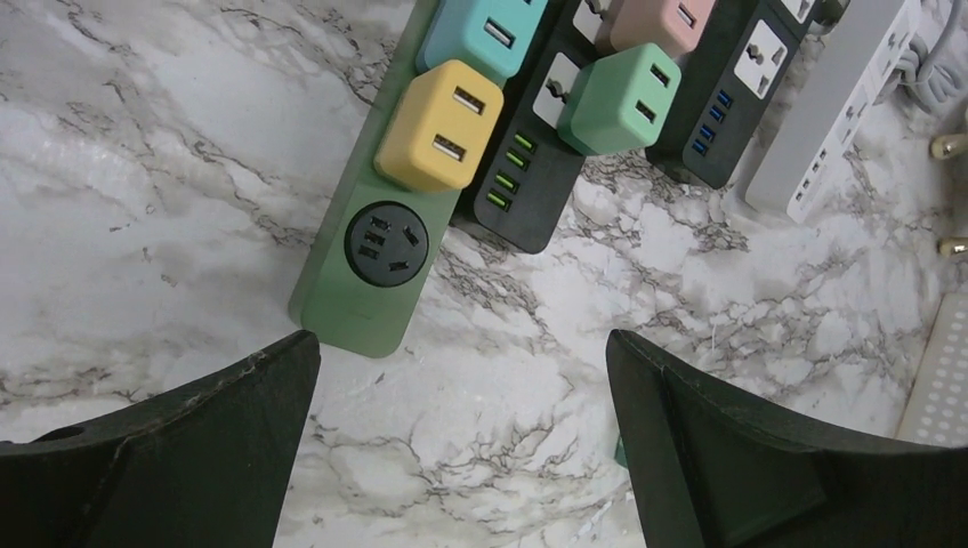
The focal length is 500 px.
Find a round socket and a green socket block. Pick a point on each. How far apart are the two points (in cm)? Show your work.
Round socket: at (388, 242), depth ≈ 20.9 cm
Green socket block: at (627, 86), depth ≈ 20.7 cm
Difference in the image plane ≈ 12.0 cm
Depth difference = 20.9 − 20.7 = 0.2 cm
Distance = √(difference in the image plane² + depth difference²) = √(12.0² + 0.2²) = 12.0 cm
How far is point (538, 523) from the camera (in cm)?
31.5
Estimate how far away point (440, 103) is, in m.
0.165
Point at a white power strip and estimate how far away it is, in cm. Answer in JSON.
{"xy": [872, 34], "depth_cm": 32.0}
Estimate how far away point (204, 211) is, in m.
0.200
